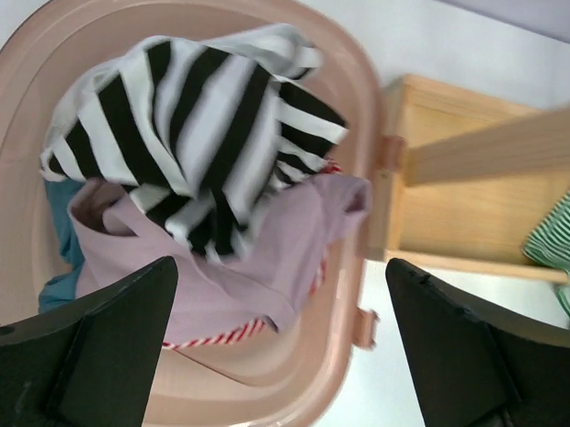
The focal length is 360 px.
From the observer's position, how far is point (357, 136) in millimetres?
378

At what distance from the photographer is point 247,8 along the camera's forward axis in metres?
0.347

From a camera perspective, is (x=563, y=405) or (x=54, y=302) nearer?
(x=563, y=405)

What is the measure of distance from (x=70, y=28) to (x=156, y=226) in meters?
0.192

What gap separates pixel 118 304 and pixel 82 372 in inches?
0.77

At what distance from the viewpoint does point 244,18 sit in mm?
358

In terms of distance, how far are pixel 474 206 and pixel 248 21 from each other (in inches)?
15.47

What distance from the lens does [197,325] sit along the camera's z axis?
0.326 metres

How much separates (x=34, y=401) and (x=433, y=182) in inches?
15.17

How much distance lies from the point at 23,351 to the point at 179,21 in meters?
0.374

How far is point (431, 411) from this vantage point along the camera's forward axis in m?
0.103

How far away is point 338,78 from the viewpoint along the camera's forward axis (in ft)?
1.253

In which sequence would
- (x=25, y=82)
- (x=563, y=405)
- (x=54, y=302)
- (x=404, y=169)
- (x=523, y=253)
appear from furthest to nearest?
1. (x=523, y=253)
2. (x=404, y=169)
3. (x=54, y=302)
4. (x=25, y=82)
5. (x=563, y=405)

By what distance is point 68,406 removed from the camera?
0.241 ft

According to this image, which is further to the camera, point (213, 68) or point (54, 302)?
point (54, 302)

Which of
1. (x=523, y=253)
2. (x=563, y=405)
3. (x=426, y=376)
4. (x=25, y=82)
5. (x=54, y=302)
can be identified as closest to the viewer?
(x=563, y=405)

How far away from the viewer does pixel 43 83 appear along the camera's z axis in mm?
311

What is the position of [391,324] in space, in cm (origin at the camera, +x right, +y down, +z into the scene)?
(14.3, 14.9, 47.6)

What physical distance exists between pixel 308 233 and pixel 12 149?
0.263m

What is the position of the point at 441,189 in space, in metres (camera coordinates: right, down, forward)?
(0.221, -0.034, 0.501)

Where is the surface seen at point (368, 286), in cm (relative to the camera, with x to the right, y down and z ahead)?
(11.0, 9.7, 46.9)

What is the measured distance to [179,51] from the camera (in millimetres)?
243
